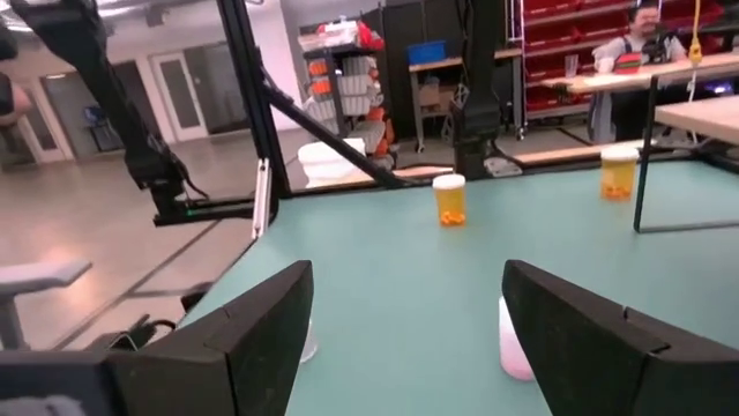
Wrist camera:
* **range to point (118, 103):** 0.63 m
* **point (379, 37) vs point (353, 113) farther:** Point (379, 37)
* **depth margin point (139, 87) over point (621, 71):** 1.92 m
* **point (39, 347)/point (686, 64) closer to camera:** Point (39, 347)
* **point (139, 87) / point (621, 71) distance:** 4.71 m
